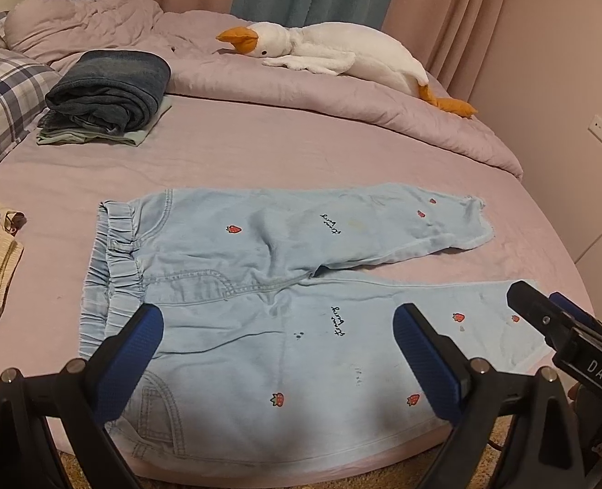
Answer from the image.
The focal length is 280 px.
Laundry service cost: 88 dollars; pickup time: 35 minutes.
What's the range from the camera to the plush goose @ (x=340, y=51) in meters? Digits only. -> 0.697
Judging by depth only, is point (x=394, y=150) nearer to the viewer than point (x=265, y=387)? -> No.
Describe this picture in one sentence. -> A pair of light blue trousers with small strawberry designs is spread out on a pink bed, with a white plush goose and some folded clothes behind it and black and blue grippers in front.
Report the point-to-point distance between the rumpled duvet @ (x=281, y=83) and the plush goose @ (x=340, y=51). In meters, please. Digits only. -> 0.289
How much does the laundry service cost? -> The laundry service costs 88 dollars.
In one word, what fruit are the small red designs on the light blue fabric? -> Strawberries
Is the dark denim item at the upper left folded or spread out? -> It is folded.
